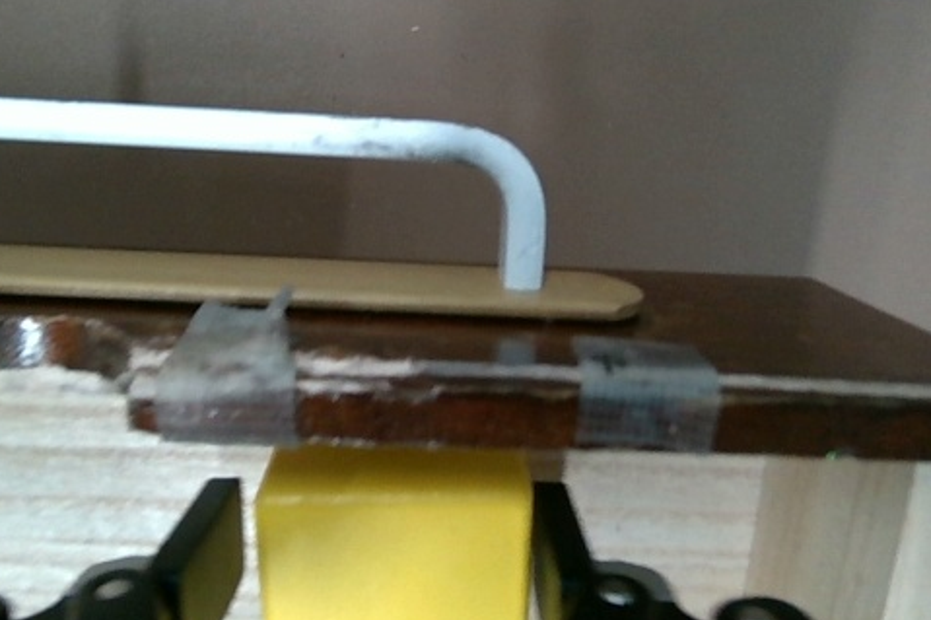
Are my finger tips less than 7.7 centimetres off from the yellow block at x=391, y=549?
Yes.
